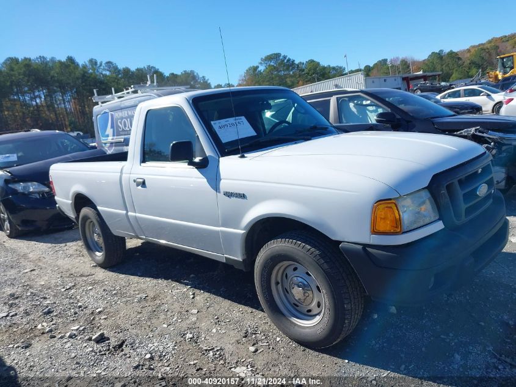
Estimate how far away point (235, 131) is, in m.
3.388
